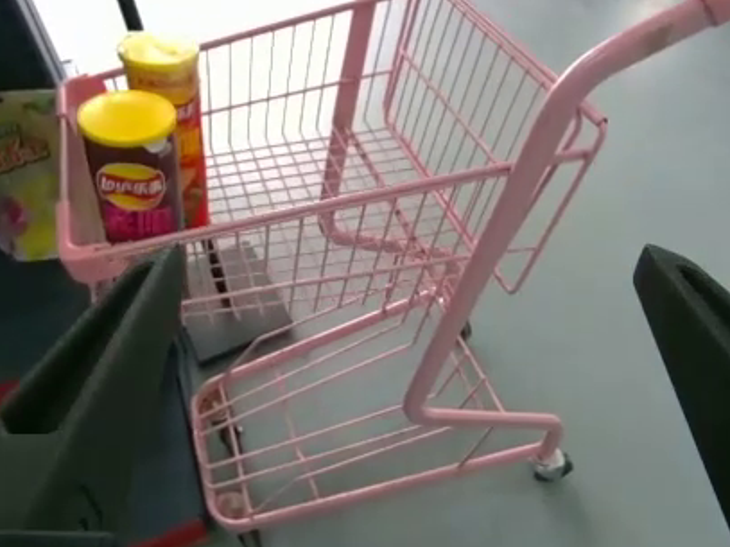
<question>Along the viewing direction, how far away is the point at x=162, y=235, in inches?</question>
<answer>Around 19.1 in.</answer>
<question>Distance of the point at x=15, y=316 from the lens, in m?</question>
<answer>It's roughly 0.693 m from the lens.</answer>
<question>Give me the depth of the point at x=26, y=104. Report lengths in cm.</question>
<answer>Approximately 67.7 cm.</answer>
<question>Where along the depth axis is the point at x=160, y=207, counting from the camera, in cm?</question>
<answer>About 46.8 cm from the camera.</answer>
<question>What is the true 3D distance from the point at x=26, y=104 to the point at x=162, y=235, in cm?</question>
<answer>It's about 33.8 cm.</answer>
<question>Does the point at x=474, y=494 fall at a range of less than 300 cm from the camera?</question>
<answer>Yes</answer>
